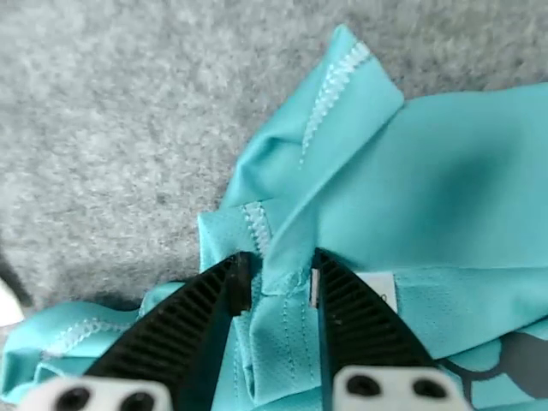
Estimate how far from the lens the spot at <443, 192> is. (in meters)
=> 0.108 m.
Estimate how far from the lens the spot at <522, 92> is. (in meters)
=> 0.103 m.
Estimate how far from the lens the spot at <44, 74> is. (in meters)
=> 0.104 m.
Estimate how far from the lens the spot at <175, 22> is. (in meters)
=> 0.100 m.
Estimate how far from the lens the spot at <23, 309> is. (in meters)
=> 0.139 m.
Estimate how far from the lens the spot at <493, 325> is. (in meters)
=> 0.113 m.
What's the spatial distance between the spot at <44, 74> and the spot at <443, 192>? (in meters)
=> 0.113 m.
